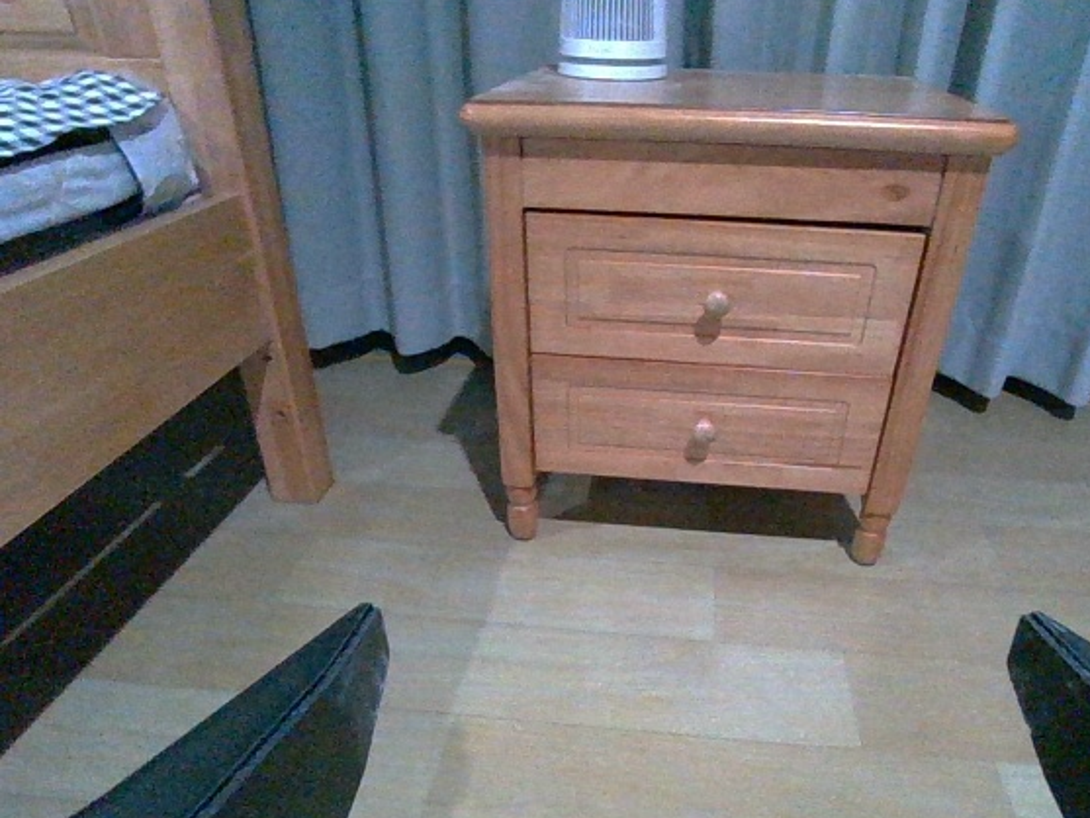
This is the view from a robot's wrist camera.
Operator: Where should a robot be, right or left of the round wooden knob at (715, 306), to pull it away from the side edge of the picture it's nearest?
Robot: left
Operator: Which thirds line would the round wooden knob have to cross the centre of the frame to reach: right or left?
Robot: left
